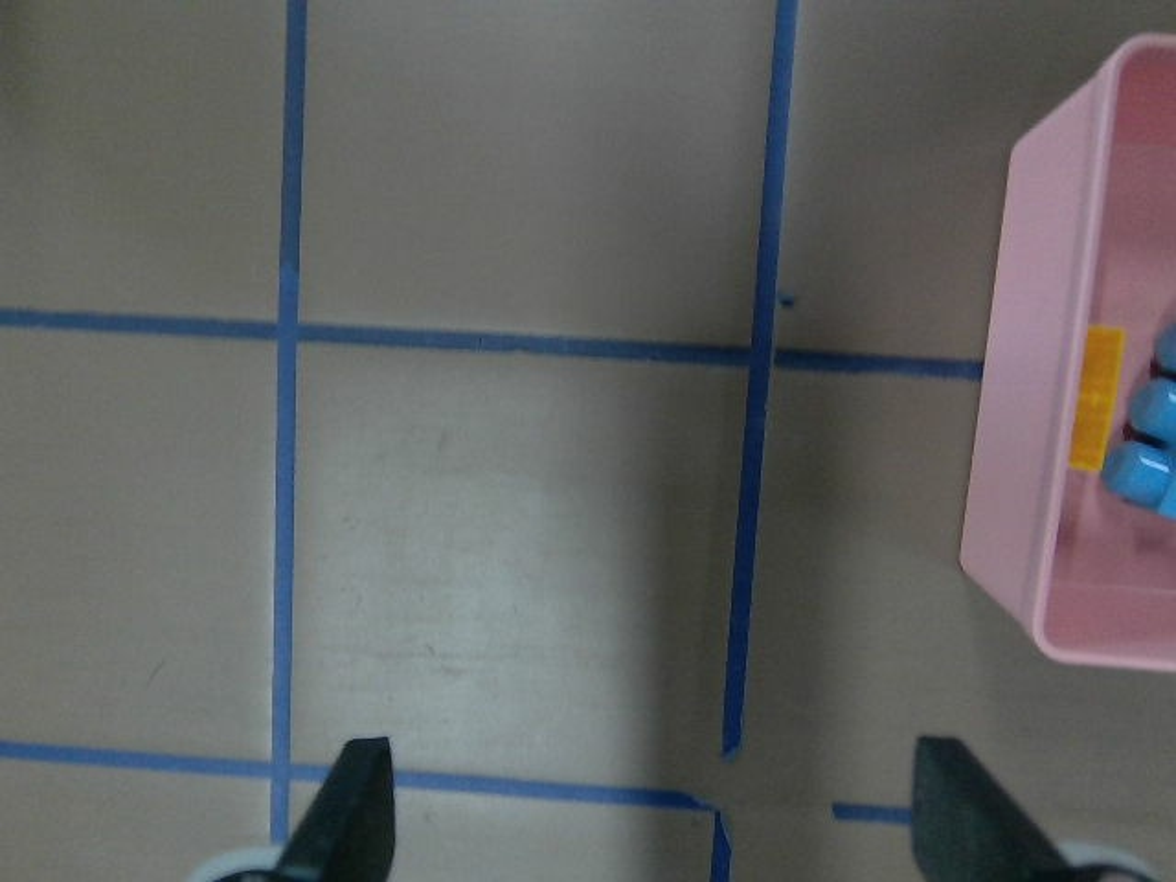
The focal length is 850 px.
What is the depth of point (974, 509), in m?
0.413
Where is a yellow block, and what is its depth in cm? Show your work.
Location: (1105, 340)
Edges: (1086, 471), (1108, 327)
Span in the image = sqrt((1108 - 1086)^2 + (471 - 327)^2) = 146 px
True span: about 6.9 cm
Distance = focal length * true span / span in the image = 850 * 6.9 / 146 = 40.2 cm
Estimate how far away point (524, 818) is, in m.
0.456
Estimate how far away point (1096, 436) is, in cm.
40.6
